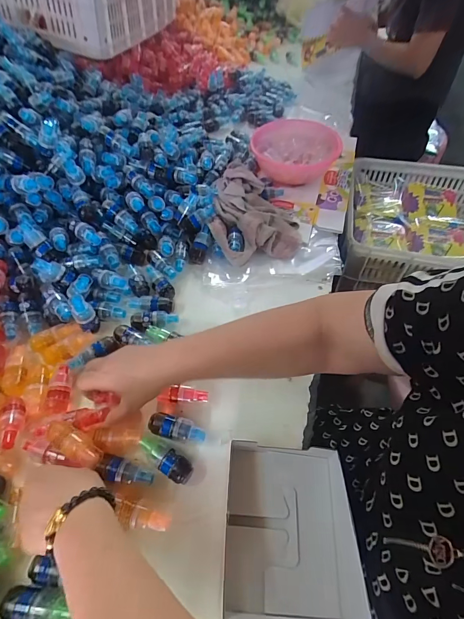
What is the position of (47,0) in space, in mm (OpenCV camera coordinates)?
(-496, -831, 897)

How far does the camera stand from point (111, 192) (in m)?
0.68

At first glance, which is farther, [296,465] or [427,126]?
[427,126]

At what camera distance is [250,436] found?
1.499 feet

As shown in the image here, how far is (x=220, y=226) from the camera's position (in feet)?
2.19

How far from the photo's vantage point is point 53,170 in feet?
2.05

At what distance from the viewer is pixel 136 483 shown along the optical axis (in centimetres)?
40.6

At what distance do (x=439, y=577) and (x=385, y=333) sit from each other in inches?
7.27

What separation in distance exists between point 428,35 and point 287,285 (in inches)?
37.83

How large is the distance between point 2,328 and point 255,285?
42.7 centimetres

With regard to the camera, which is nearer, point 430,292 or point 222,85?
point 430,292

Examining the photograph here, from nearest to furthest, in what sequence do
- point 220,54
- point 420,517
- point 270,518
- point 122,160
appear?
point 420,517 < point 270,518 < point 122,160 < point 220,54

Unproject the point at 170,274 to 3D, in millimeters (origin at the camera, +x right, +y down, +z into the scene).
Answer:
(-113, -65, 615)

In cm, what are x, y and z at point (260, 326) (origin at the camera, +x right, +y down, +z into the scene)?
(3.4, 2.1, 40.4)

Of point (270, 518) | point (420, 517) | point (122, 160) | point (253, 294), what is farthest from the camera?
point (122, 160)

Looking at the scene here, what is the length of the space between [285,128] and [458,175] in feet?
1.86

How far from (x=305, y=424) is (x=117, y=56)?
1.20 meters

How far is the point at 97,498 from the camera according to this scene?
306 millimetres

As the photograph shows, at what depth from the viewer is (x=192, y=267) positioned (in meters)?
0.64

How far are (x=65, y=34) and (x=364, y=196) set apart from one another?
38.15 inches

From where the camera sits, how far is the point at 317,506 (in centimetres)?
40.0

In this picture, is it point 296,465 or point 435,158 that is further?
point 435,158

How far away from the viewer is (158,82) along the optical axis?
3.776 ft
